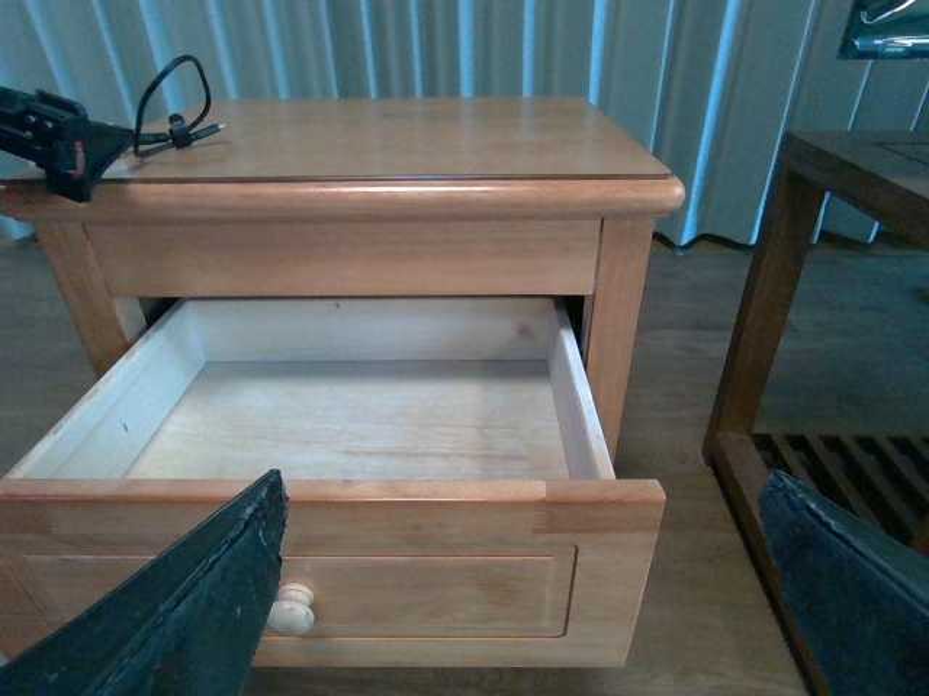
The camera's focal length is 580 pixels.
claw tip to the round knob distance = 23.6 cm.
